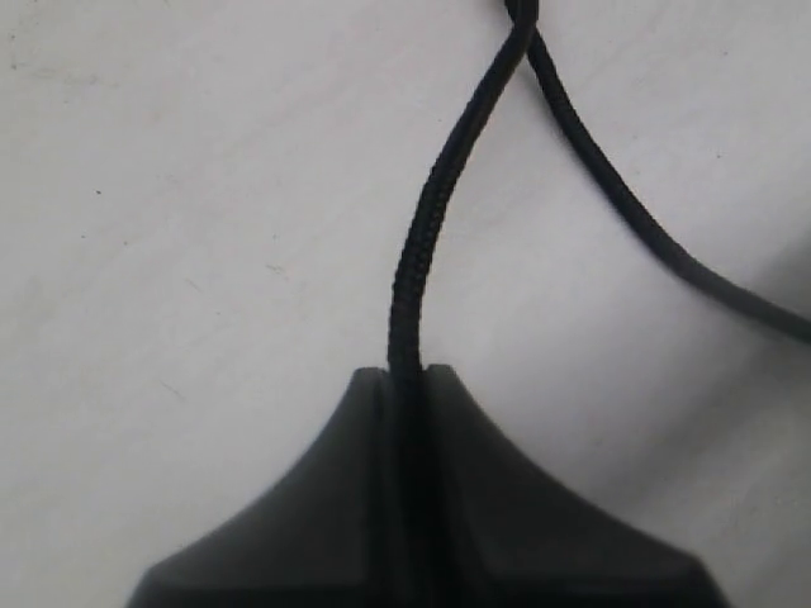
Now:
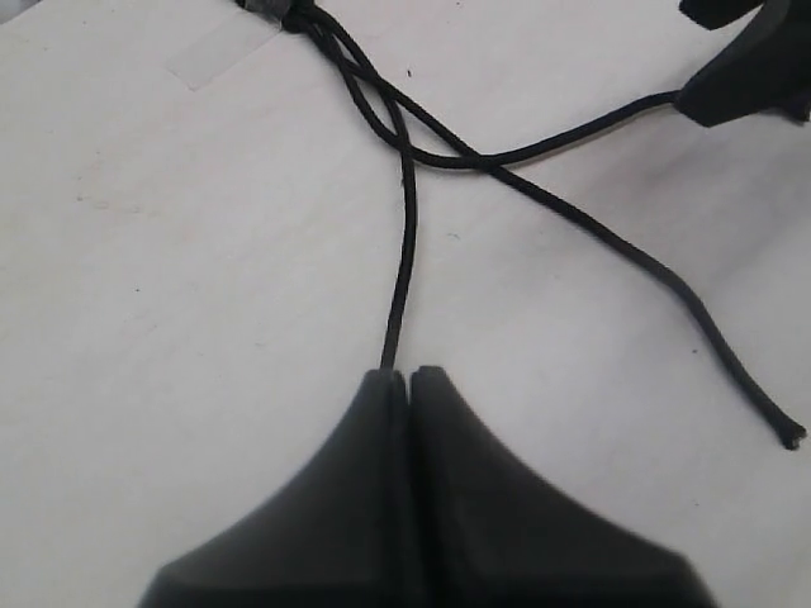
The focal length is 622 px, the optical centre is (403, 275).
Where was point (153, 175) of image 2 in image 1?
[111, 22]
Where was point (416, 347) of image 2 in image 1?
[502, 265]
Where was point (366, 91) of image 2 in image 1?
out of view
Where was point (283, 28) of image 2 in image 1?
out of view
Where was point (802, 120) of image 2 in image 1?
out of view
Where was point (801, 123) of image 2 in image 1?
out of view
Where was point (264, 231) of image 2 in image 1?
[270, 98]
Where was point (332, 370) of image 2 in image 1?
[379, 300]
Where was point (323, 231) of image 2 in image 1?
[357, 95]
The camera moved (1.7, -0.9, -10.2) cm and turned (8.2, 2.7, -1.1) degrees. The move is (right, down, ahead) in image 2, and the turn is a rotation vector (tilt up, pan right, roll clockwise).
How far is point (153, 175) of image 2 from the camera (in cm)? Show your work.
Match in image 1: (111, 22)
Lens distortion: small
Without the rotation = (111, 22) rotated by (-8.2, -2.7, 1.1) degrees = (93, 111)
Disparity in y = 111 - 175 = -64 px
Pixels from centre = 111 - 275 = -164 px
Depth = (focal length × move down - pixels from centre × move ahead) / disparity = (622 × (-0.9) - (-164) × (-10.2)) / (-64) = (-559.8 - 1672.8) / (-64) = -2232.6 / (-64) = 34.9 cm
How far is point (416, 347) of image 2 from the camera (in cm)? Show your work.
Match in image 1: (502, 265)
Lens distortion: small
Without the rotation = (502, 265) rotated by (-8.2, -2.7, 1.1) degrees = (472, 356)
Disparity in x = 472 - 416 = 56 px
Pixels from centre = 472 - 403 = 69 px
Depth = (focal length × move right - pixels from centre × move ahead) / disparity = (622 × 1.7 - 69 × (-10.2)) / 56 = (1057.4 - (-703.8)) / 56 = 1761.2 / 56 = 31.4 cm
